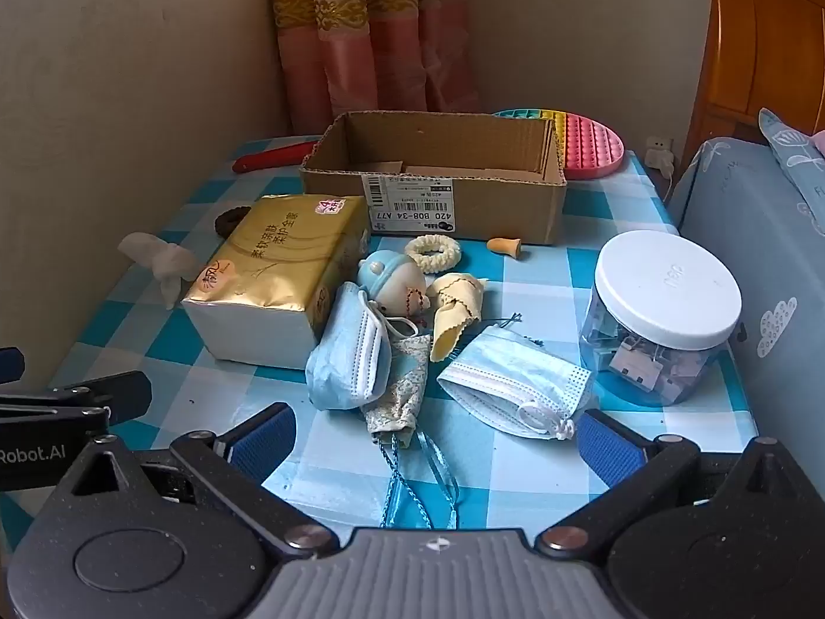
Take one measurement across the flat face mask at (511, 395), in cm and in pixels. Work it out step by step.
True span ≈ 5.6 cm
Edges: (494, 428), (538, 345)
Apparent span = √((538 − 494)² + (428 − 345)²) = 94 px
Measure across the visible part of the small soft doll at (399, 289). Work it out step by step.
True span ≈ 5.5 cm
Edges: (371, 254), (420, 316)
Apparent span = √((420 − 371)² + (316 − 254)²) = 79 px
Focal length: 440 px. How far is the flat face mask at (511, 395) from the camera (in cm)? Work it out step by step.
Depth = focal length × true span ÷ apparent span = 440 × 5.6 ÷ 94 = 26.2 cm
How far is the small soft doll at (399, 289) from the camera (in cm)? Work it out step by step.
Depth = focal length × true span ÷ apparent span = 440 × 5.5 ÷ 79 = 30.6 cm
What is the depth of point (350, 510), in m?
0.217
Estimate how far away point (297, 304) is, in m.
0.246
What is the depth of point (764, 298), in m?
0.639
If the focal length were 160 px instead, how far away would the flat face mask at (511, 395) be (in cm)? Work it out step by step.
Depth = focal length × true span ÷ apparent span = 160 × 5.6 ÷ 94 = 9.5 cm
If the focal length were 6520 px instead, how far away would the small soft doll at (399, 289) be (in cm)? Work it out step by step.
Depth = focal length × true span ÷ apparent span = 6520 × 5.5 ÷ 79 = 453.9 cm
